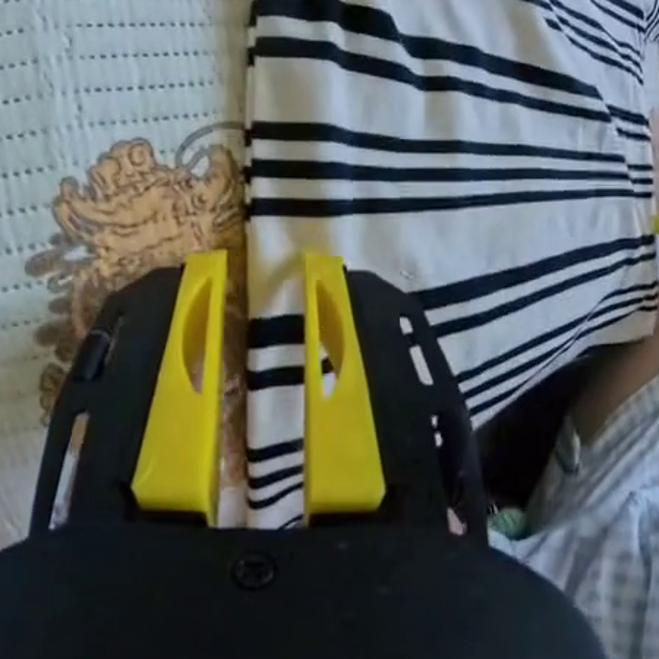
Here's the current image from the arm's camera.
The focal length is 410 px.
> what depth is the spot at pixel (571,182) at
The spot at pixel (571,182) appears at a camera distance of 344 mm.
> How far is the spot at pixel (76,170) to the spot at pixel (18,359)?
The spot at pixel (76,170) and the spot at pixel (18,359) are 85 mm apart.
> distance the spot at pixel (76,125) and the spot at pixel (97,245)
Measured point to point, the spot at pixel (76,125) and the spot at pixel (97,245) are 52 mm apart.
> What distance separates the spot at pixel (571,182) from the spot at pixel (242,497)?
The distance from the spot at pixel (571,182) to the spot at pixel (242,497) is 384 mm.
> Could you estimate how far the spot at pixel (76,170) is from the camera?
The camera depth at the spot at pixel (76,170) is 137 mm.
